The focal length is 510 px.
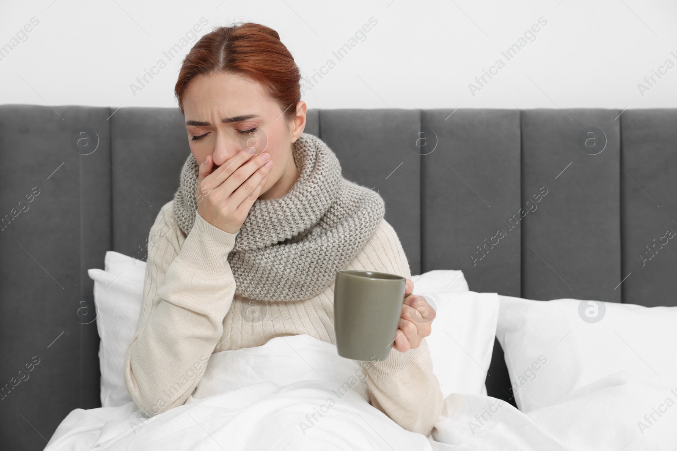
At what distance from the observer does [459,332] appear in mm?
1209

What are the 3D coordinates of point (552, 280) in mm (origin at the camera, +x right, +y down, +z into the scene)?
(598, 152, 1413)

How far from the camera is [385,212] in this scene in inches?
51.5

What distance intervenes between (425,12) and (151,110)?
0.83 m

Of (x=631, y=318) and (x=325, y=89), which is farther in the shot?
(x=325, y=89)

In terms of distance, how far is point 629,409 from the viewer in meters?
0.89

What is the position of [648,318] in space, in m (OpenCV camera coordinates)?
(0.74, 0.22, 1.22)

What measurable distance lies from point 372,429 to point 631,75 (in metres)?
1.34

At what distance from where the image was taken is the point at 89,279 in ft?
4.47

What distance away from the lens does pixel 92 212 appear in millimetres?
1354

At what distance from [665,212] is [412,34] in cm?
87

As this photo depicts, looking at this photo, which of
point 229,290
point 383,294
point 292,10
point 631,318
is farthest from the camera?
point 292,10

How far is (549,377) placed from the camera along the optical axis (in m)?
1.16

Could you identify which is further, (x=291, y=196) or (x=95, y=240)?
(x=95, y=240)

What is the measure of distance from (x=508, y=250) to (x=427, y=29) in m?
0.68

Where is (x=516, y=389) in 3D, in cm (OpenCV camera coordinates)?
(42, 39, 121)

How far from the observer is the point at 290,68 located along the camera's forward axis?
3.27 feet

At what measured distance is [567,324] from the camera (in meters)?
1.20

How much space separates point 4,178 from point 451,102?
4.07 ft

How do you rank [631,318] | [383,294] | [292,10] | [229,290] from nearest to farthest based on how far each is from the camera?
[383,294] < [229,290] < [631,318] < [292,10]

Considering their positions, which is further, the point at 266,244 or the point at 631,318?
the point at 631,318

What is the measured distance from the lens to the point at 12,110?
131cm

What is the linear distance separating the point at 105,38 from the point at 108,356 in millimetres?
867
